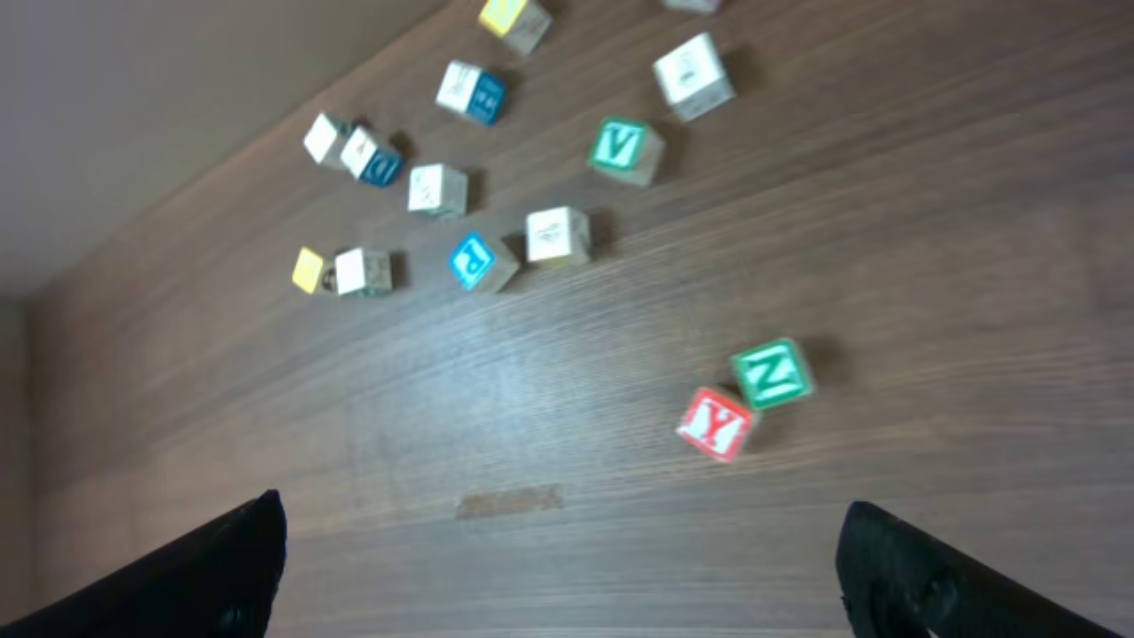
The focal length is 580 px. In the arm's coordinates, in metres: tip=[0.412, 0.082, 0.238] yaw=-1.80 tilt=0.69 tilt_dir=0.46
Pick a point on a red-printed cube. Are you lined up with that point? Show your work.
Red-printed cube: at (718, 424)
Spot straight below the gripper: (773, 417)
Gap right in the image ≈ -0.024 m
Gap up in the image ≈ -0.003 m
Image right, in the arm's axes = (cos(yaw), sin(yaw)) = (cos(-1.80), sin(-1.80)) = (-0.227, -0.974)
Image up, in the arm's axes = (-sin(yaw), cos(yaw)) = (0.974, -0.227)
Move = gap right × image right + gap up × image up = -0.024 × (-0.227, -0.974) + (-0.003) × (0.974, -0.227) = (0.003, 0.024) m
Target = tip + move = (0.412, 0.082) + (0.003, 0.024) = (0.415, 0.106) m
Distance to move = √(0.003² + 0.024²) = 0.024 m
Lined up (within 0.02 m)? 0.024 ≥ 0.02, so no
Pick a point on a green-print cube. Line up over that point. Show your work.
Green-print cube: at (773, 374)
Spot straight below the gripper: (773, 417)
Gap right in the image ≈ 0.004 m
Gap up in the image ≈ 0.023 m
Image right, in the arm's axes = (cos(yaw), sin(yaw)) = (cos(-1.80), sin(-1.80)) = (-0.227, -0.974)
Image up, in the arm's axes = (-sin(yaw), cos(yaw)) = (0.974, -0.227)
Move = gap right × image right + gap up × image up = 0.004 × (-0.227, -0.974) + 0.023 × (0.974, -0.227) = (0.021, -0.009) m
Target = tip + move = (0.412, 0.082) + (0.021, -0.009) = (0.433, 0.073) m
Distance to move = √(0.021² + (-0.009)²) = 0.023 m
Lined up already (within 0.02 m)? 0.023 ≥ 0.02, so no
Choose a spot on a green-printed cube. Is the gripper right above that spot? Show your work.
Green-printed cube: at (628, 151)
Spot straight below the gripper: (773, 417)
Gap right in the image ≈ -0.073 m
Gap up in the image ≈ 0.153 m
Image right, in the arm's axes = (cos(yaw), sin(yaw)) = (cos(-1.80), sin(-1.80)) = (-0.227, -0.974)
Image up, in the arm's axes = (-sin(yaw), cos(yaw)) = (0.974, -0.227)
Move = gap right × image right + gap up × image up = -0.073 × (-0.227, -0.974) + 0.153 × (0.974, -0.227) = (0.166, 0.036) m
Target = tip + move = (0.412, 0.082) + (0.166, 0.036) = (0.578, 0.118) m
Distance to move = √(0.166² + 0.036²) = 0.170 m
Lined up (within 0.02 m)? 0.170 ≥ 0.02, so no
